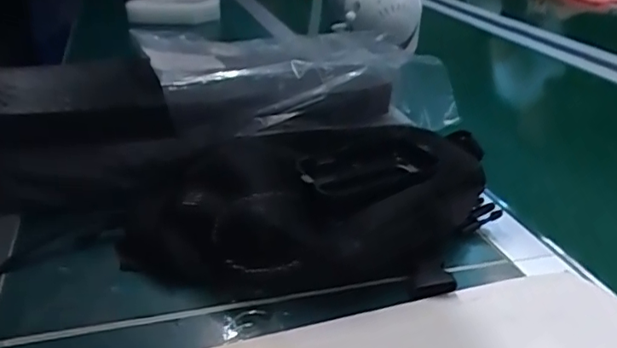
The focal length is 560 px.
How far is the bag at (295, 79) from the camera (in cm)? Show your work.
Opposite edges: (159, 79), (451, 85)
Actual size ~ 27.7 cm
Size in the image = sqrt((451 - 159)**2 + (85 - 79)**2) = 292 px
Depth = focal length * actual size / size in the image = 560 * 27.7 / 292 = 53.1 cm
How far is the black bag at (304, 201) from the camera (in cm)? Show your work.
Opposite edges: (137, 201), (481, 223)
Actual size ~ 26.0 cm
Size in the image = sqrt((481 - 137)**2 + (223 - 201)**2) = 345 px
Depth = focal length * actual size / size in the image = 560 * 26.0 / 345 = 42.2 cm
